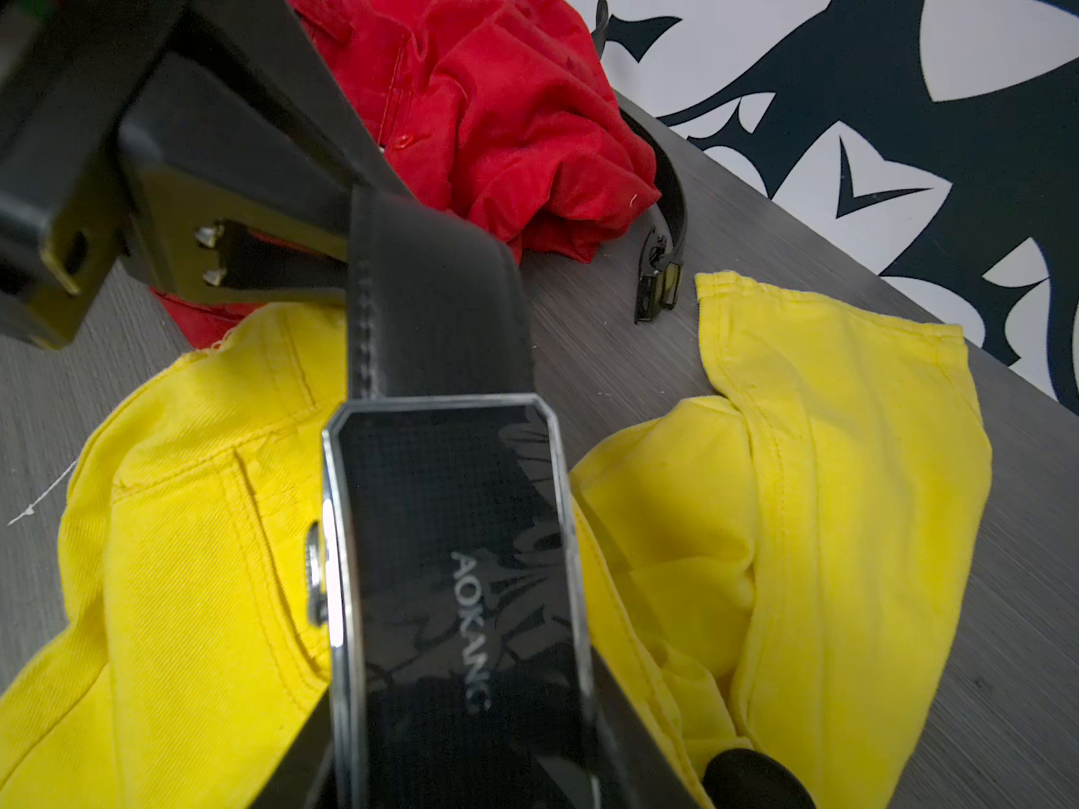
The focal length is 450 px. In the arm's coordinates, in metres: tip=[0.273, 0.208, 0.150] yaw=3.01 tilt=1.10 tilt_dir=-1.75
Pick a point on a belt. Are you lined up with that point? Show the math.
Belt: pixel (435, 315)
Spot straight below the gripper: (454, 719)
Error right in the image: about -0.013 m
Error up in the image: about 0.045 m
Image right, in the arm's axes = (cos(yaw), sin(yaw)) = (cos(3.01), sin(3.01)) = (-0.991, 0.131)
Image up, in the arm's axes = (-sin(yaw), cos(yaw)) = (-0.131, -0.991)
Move = error right * image right + error up * image up = -0.013 * (-0.991, 0.131) + 0.045 * (-0.131, -0.991) = (0.007, -0.046) m
New position = tip + move = (0.273, 0.208) + (0.007, -0.046) = (0.280, 0.162) m
Length of the move = sqrt(0.007^2 + (-0.046)^2) = 0.047 m
Lined up (within 0.02 m)? 0.047 >= 0.02, so no
